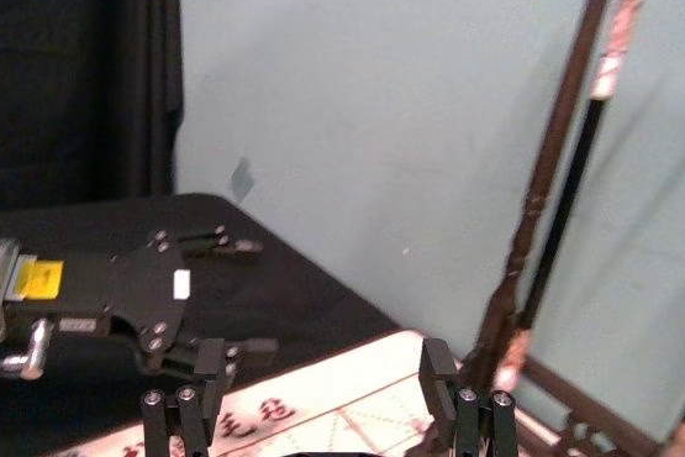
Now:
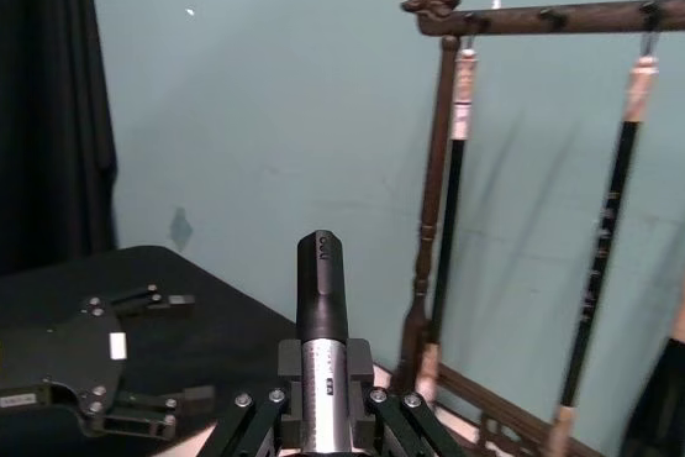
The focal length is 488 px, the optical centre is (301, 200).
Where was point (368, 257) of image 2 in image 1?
[443, 229]
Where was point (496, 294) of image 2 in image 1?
[591, 287]
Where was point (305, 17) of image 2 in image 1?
out of view
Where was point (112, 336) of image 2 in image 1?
[177, 273]
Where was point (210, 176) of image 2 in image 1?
[279, 127]
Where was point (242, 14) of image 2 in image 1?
out of view
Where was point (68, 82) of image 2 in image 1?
[144, 18]
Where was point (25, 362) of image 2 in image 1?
[87, 287]
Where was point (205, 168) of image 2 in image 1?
[275, 119]
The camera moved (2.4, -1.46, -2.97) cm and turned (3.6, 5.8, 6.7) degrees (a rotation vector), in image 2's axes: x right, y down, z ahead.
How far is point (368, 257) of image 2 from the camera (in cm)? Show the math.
Match in image 1: (443, 229)
Lens distortion: small
With the camera's turn undone = (443, 229) rotated by (-3.6, -5.8, -6.7) degrees = (396, 245)
Parallax in x = 396 − 368 = 28 px
Pixels from centre = 396 − 301 = 95 px
Depth = (focal length × move right − pixels from centre × move ahead) / parallax = (488 × 2.4 − 95 × (-2.97)) / 28 = (1171.2 − (-282.15)) / 28 = 1453.35 / 28 = 51.9 cm
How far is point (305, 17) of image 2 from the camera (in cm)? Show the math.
Match in image 1: out of view, so can't triangulate
Estimated depth ≈ 52.1 cm
